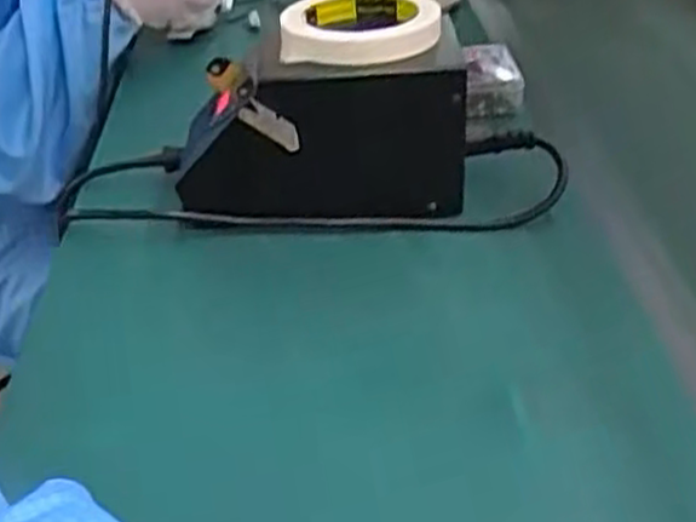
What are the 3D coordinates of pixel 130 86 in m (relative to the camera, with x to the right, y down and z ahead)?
(-0.202, -0.160, 0.847)

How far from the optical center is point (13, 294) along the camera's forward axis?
0.956 m

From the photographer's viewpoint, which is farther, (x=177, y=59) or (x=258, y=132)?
(x=177, y=59)

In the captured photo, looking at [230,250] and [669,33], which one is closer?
[230,250]

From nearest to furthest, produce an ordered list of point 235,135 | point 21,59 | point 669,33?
1. point 235,135
2. point 21,59
3. point 669,33

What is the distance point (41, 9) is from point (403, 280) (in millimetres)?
471

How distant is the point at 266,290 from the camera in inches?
25.03

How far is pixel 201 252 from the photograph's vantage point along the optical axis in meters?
0.612

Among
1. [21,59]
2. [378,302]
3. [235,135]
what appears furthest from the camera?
[21,59]

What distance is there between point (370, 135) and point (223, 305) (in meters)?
0.171

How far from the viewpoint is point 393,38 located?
553 millimetres

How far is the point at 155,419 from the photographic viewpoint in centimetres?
70.9

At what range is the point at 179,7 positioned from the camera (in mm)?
888

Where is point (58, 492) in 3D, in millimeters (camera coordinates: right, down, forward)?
(-103, 83, 318)

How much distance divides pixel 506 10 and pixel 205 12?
0.346m

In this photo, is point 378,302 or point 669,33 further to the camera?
point 669,33

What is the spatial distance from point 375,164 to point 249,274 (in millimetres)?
123

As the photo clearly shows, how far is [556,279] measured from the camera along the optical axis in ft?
2.031

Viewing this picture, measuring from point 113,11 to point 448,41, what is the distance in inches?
14.31

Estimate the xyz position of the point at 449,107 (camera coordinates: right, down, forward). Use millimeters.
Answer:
(61, -91, 548)

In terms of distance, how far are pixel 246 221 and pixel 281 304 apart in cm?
7.8

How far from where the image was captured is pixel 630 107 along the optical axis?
36.34 inches

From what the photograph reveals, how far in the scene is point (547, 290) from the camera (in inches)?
24.70
